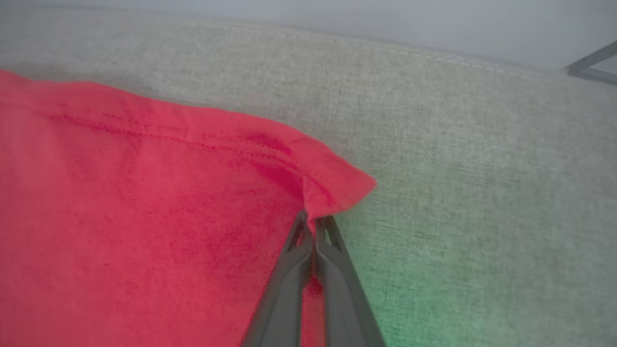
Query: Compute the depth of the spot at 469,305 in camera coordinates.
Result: I'd say 10.5cm.
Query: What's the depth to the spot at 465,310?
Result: Maybe 10.4cm.
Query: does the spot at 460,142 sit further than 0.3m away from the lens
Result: Nope.
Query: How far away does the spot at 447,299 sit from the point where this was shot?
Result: Around 10.4cm.
